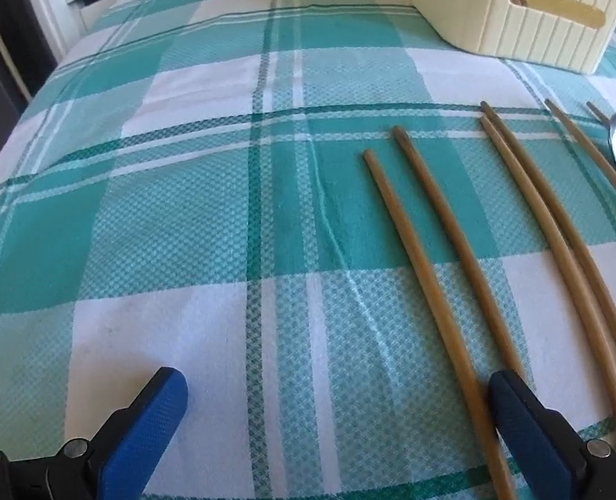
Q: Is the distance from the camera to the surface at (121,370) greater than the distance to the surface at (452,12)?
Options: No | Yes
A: No
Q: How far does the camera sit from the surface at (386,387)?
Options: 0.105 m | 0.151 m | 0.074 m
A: 0.105 m
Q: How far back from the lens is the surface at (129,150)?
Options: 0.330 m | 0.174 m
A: 0.174 m
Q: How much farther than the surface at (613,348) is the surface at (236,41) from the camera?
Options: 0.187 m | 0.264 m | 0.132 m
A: 0.132 m
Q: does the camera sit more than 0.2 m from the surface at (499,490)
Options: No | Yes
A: No
